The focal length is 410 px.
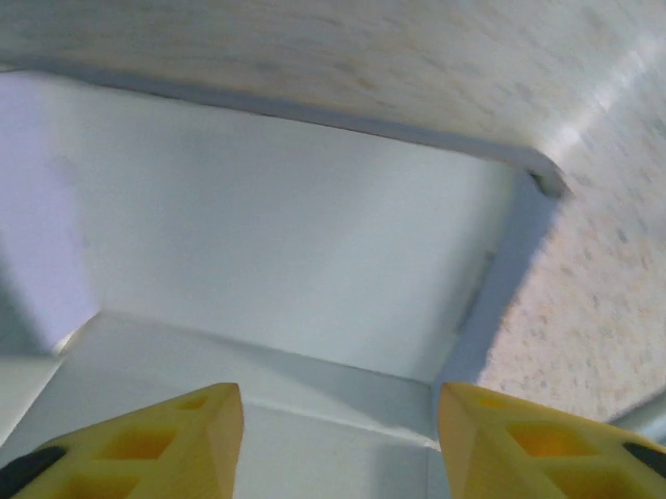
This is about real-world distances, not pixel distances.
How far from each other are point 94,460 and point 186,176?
0.131 m

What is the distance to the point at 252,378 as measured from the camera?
0.737 ft

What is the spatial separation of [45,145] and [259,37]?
10.9 cm

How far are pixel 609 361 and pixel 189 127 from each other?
212 millimetres

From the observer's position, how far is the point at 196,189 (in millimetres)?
175

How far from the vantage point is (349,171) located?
16.0 cm

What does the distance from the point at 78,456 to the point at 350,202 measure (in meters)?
0.126

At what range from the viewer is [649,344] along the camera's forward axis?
0.588ft

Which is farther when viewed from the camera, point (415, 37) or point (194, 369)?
point (194, 369)

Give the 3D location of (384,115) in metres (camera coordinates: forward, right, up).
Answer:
(0.146, 0.018, 0.050)

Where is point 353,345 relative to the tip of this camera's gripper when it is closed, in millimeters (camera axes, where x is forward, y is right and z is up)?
(116, 8, -13)

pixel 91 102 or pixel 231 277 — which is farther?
pixel 231 277

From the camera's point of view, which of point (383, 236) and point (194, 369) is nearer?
point (383, 236)

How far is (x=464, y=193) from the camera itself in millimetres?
157

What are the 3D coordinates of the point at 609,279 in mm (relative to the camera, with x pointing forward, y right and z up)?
(166, 113, -10)

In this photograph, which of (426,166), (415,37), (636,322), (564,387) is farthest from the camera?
(564,387)

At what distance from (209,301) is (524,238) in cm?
15.0

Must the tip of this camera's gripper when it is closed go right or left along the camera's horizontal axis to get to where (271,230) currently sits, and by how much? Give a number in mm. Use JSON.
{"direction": "left", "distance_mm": 29}

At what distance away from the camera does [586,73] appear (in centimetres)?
12.9

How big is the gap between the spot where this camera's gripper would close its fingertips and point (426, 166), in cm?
9.7

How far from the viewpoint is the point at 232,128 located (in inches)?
6.22

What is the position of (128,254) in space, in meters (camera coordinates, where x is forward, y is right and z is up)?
(0.201, -0.102, 0.000)

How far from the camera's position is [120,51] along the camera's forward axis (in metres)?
0.149

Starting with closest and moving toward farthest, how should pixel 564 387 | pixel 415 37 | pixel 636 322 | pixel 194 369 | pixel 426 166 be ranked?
pixel 415 37
pixel 426 166
pixel 636 322
pixel 564 387
pixel 194 369

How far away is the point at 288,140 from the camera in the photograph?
157 mm

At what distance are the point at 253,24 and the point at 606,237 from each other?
152 millimetres

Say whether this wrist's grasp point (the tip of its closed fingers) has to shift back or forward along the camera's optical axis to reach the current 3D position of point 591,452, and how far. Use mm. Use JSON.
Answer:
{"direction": "back", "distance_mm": 31}
